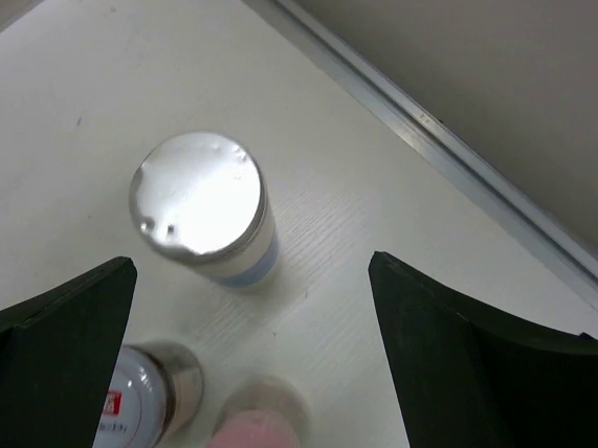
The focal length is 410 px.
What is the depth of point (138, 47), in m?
0.391
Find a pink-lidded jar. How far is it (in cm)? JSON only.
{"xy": [258, 435], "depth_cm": 18.3}
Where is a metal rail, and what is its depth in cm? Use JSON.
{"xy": [420, 124], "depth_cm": 35.0}
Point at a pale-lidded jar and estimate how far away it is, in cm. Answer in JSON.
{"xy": [142, 404], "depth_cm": 20.1}
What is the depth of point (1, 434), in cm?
7.5
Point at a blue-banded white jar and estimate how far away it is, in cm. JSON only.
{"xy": [205, 210], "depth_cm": 16.6}
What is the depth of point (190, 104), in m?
0.366
